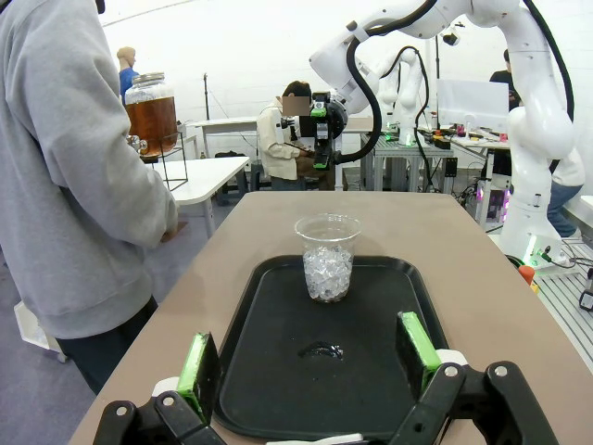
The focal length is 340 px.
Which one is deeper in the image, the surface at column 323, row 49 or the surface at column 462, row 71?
The surface at column 462, row 71.

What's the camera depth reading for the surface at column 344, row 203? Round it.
84 cm.

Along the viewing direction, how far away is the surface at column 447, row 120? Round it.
238 cm.

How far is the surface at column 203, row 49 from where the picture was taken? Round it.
344 cm.

